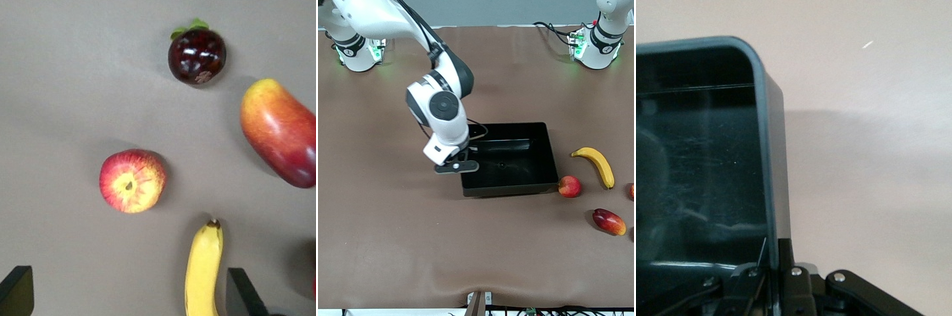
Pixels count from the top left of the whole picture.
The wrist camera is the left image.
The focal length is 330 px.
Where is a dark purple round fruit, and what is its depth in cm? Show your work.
Pixel: (197, 56)
Edges: (170, 70), (223, 41)
Apparent size = √((223 - 170)² + (70 - 41)²) = 60 px
Actual size ≈ 6.0 cm
Distance from the camera = focal length · actual size / apparent size = 330 · 6.0 / 60 = 33.0 cm
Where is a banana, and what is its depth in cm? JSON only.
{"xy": [206, 292], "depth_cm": 38.3}
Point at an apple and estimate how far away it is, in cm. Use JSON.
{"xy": [131, 181], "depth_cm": 35.2}
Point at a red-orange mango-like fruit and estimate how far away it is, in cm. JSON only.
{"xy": [286, 131], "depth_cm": 31.6}
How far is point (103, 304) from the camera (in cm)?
45.6
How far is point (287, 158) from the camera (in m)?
0.321
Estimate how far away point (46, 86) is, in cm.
42.5
